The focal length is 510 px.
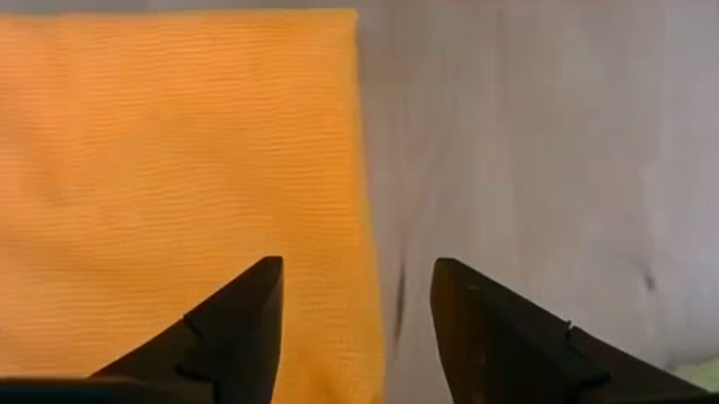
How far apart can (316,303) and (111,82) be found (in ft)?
0.360

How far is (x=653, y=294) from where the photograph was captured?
0.603 ft

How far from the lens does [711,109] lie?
0.684ft

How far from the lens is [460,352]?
90 mm

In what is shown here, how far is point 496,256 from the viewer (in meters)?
0.180

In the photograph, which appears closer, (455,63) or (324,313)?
(324,313)

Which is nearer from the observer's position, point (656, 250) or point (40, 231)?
point (40, 231)

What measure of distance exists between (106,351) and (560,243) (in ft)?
0.510

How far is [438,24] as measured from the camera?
0.205m

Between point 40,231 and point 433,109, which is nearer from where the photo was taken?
point 40,231

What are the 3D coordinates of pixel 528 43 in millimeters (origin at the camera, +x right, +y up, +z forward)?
(66, 63, 207)

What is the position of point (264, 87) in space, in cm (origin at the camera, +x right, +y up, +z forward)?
(-3.5, 4.2, 18.7)

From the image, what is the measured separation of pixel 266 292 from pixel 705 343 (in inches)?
6.51

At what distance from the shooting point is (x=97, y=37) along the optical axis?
184mm

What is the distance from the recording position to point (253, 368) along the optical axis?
0.075 meters

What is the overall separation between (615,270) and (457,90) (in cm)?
8.4

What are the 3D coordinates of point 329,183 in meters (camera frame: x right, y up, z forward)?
(-0.011, 0.006, 0.178)

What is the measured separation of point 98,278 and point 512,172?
14.8 centimetres

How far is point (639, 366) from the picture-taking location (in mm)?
65

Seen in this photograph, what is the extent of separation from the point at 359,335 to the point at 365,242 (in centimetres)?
3.1

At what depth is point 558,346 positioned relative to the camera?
0.228 feet
